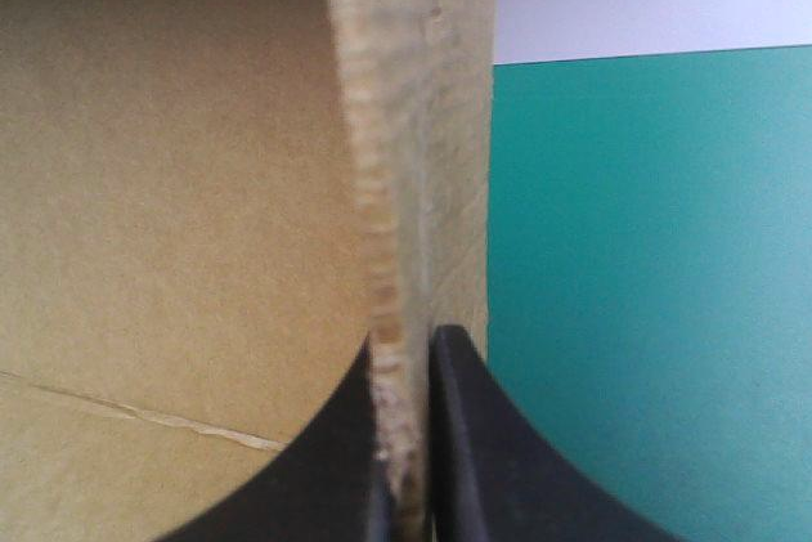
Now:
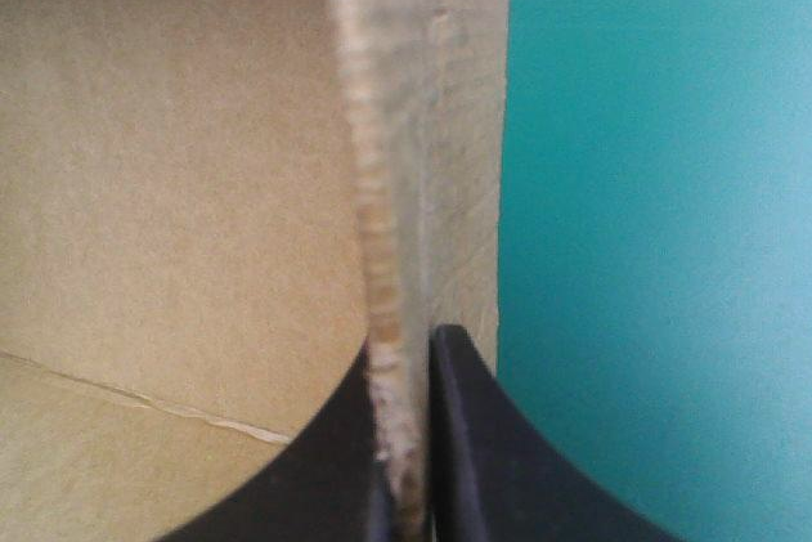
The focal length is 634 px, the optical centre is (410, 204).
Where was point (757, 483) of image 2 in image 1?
[694, 367]
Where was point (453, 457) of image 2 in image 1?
on the gripper
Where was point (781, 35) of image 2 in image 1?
[698, 94]
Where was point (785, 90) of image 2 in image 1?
[702, 128]
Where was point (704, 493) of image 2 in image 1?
[661, 378]
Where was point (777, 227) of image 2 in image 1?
[700, 212]
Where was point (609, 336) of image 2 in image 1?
[596, 292]
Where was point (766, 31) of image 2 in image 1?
[688, 92]
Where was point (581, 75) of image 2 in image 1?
[568, 127]
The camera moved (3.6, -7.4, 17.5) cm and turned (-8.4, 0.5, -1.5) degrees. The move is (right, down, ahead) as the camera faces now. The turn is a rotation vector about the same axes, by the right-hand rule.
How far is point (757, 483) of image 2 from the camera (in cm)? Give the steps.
Match in image 1: (694, 367)
Lens distortion: small
With the camera's turn undone = (694, 367) rotated by (8.4, -0.5, 1.5) degrees = (677, 277)
Disparity in y = 277 − 483 = -206 px
Pixels from centre = 277 − 204 = 73 px
Depth = (focal length × move down − pixels from centre × move ahead) ÷ disparity = (634 × (-7.4) − 73 × 17.5) ÷ (-206) = (-4691.6 − 1277.5) ÷ (-206) = -5969.1 ÷ (-206) = 29.0 cm
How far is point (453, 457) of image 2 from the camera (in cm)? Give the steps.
Match in image 1: it moves with the camera, so can't triangulate
Depth ≈ 7.8 cm
